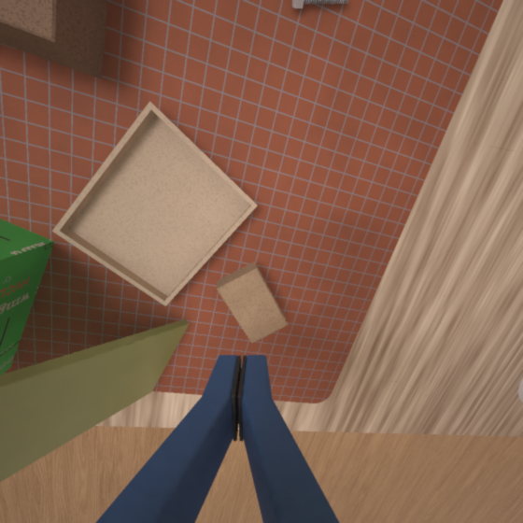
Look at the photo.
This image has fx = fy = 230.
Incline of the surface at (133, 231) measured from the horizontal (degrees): 0°
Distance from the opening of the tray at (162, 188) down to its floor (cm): 0.8 centimeters
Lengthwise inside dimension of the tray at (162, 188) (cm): 9.1 centimeters
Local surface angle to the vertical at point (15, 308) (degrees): 0°
